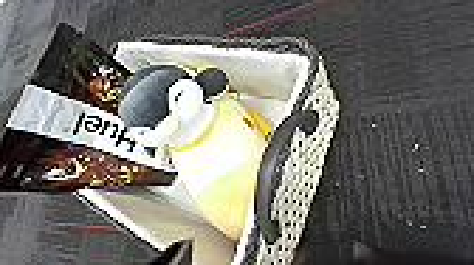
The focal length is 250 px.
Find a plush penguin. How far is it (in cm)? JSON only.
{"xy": [179, 111], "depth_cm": 27.4}
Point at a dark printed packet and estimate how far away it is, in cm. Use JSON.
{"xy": [69, 150], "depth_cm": 37.5}
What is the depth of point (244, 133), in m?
0.33
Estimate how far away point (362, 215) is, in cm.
34.5
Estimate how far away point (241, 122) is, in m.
0.34
